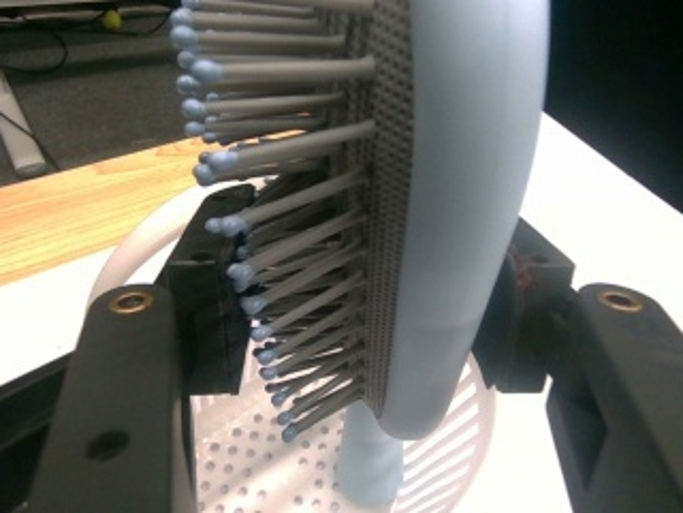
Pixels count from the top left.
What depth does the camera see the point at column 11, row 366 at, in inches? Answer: 8.5 in
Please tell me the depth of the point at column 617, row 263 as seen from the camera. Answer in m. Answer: 0.350 m
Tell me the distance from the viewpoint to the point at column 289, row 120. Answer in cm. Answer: 7.7 cm
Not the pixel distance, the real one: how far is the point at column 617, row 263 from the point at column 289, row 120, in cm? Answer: 34.9 cm
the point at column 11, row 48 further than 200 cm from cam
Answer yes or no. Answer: No
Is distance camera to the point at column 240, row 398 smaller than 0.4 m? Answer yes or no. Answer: Yes
